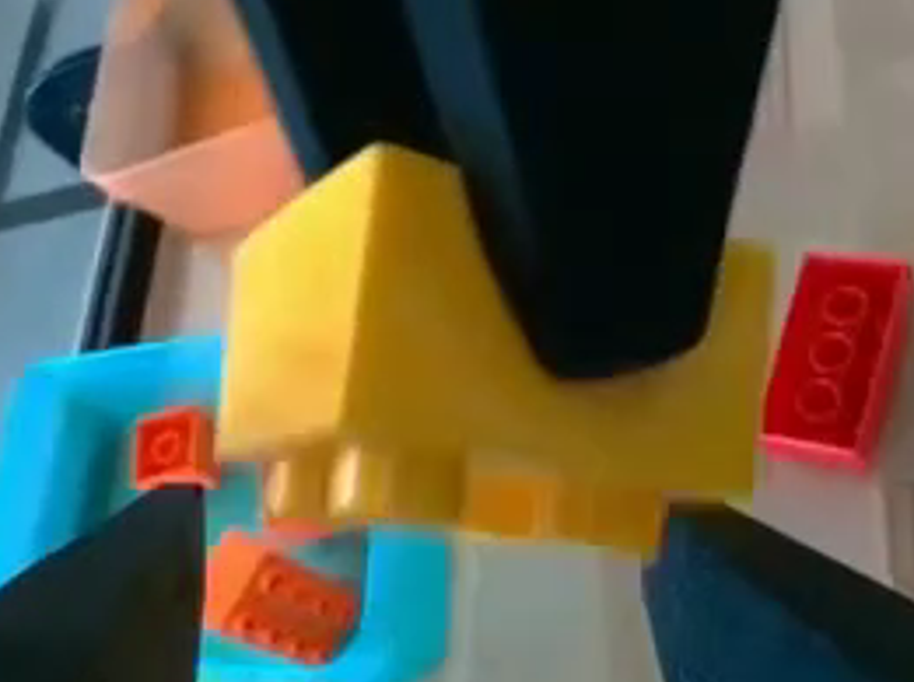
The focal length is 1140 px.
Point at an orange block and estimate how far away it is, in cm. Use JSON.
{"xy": [281, 610], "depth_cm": 38.5}
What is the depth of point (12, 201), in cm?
233.4
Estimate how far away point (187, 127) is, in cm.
58.8
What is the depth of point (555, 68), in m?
0.07
